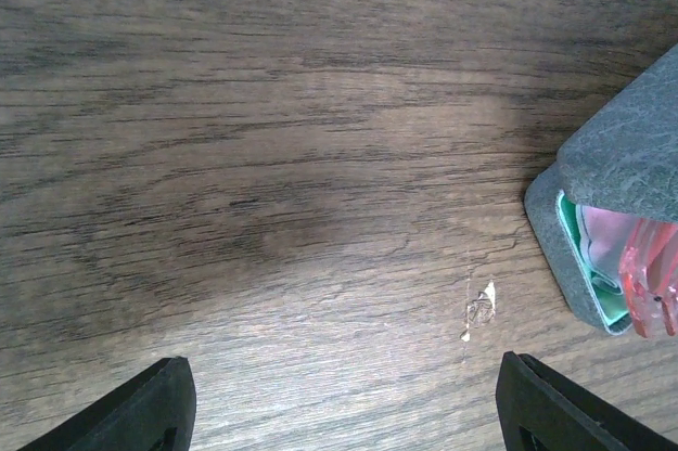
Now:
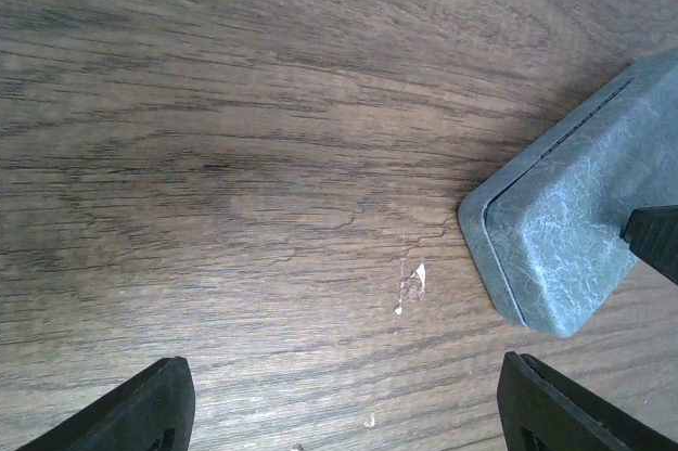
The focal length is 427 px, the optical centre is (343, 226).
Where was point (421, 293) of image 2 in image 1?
[491, 315]
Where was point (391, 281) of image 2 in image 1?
[455, 306]
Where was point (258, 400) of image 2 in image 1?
[314, 449]
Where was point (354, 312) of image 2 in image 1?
[414, 345]
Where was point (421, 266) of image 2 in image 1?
[490, 284]
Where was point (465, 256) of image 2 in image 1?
[542, 267]
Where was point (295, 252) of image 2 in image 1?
[343, 287]
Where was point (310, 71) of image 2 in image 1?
[345, 73]
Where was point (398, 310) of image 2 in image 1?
[466, 337]
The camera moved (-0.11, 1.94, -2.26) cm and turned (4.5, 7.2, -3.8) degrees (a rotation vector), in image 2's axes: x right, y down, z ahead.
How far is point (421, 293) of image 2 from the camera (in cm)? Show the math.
Same point in image 1: (491, 315)
Lens distortion: small
With the camera's turn undone = (491, 315) rotated by (-4.5, -7.2, 3.8) degrees = (428, 355)
Disparity in y = 355 - 293 = 62 px
Pixels from centre = 355 - 226 = 129 px
Depth = (focal length × move down - pixels from centre × move ahead) / disparity = (427 × 1.94 - 129 × (-2.26)) / 62 = (828.38 - (-291.54)) / 62 = 1119.92 / 62 = 18.1 cm
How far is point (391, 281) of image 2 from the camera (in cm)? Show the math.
Same point in image 1: (455, 306)
Lens distortion: small
With the camera's turn undone = (455, 306) rotated by (-4.5, -7.2, 3.8) degrees = (394, 344)
Disparity in y = 344 - 281 = 63 px
Pixels from centre = 344 - 226 = 118 px
Depth = (focal length × move down - pixels from centre × move ahead) / disparity = (427 × 1.94 - 118 × (-2.26)) / 63 = (828.38 - (-266.68)) / 63 = 1095.06 / 63 = 17.4 cm
